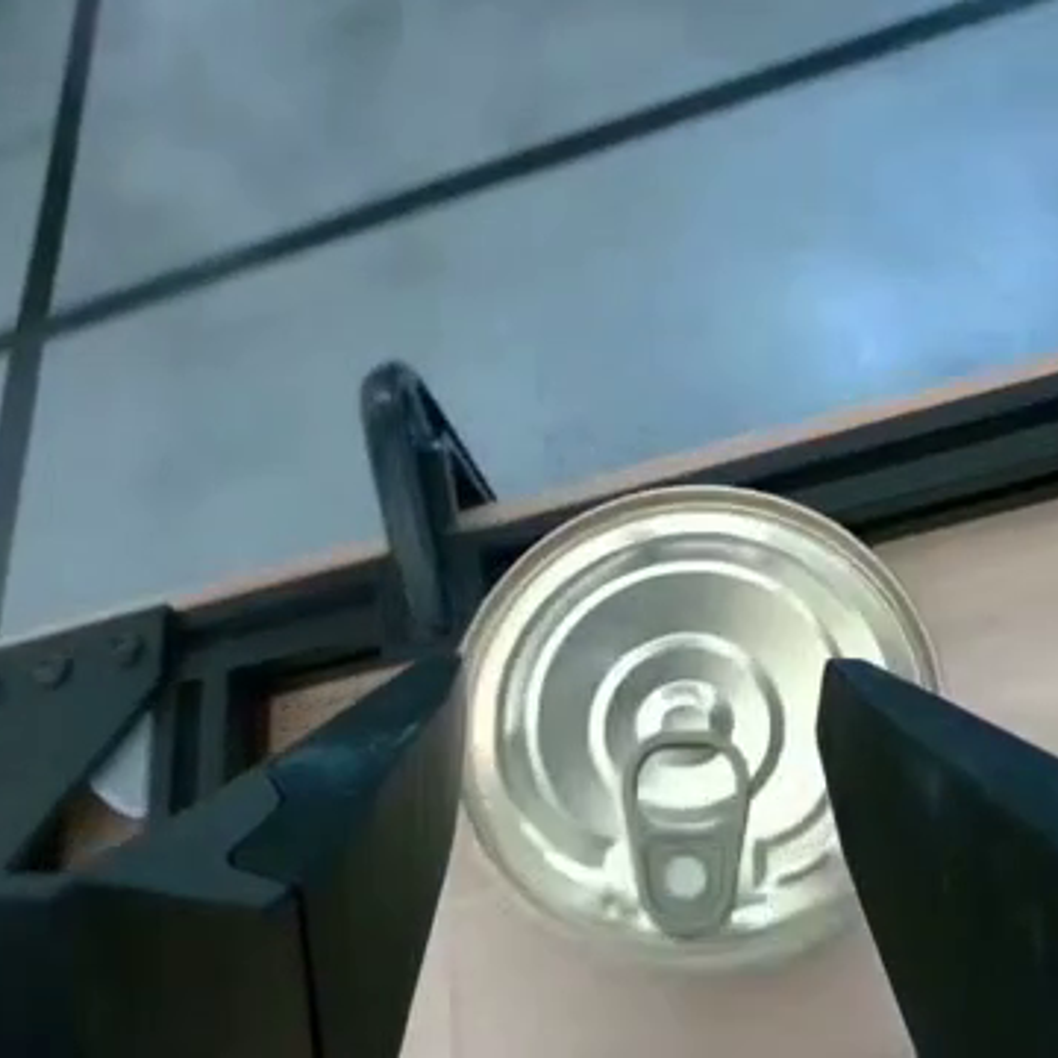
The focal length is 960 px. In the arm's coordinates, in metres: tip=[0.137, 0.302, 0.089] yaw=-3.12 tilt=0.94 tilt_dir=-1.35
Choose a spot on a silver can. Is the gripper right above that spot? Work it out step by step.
Silver can: pixel (689, 721)
Where the gripper would land: (700, 828)
Offset right in the picture ≈ 0.000 m
Offset up in the picture ≈ 0.018 m
Picture right, in the arm's axes = (cos(yaw), sin(yaw)) = (cos(-3.12), sin(-3.12)) = (-1.000, -0.022)
Picture up, in the arm's axes = (-sin(yaw), cos(yaw)) = (0.022, -1.000)
Move = offset right * picture right + offset up * picture up = 0.000 * (-1.000, -0.022) + 0.018 * (0.022, -1.000) = (0.000, -0.018) m
Goal = tip + move = (0.137, 0.302) + (0.000, -0.018) = (0.137, 0.284) m
Length of the move = sqrt(0.000^2 + (-0.018)^2) = 0.018 m
Lined up (within 0.02 m)? 0.018 < 0.02, so yes
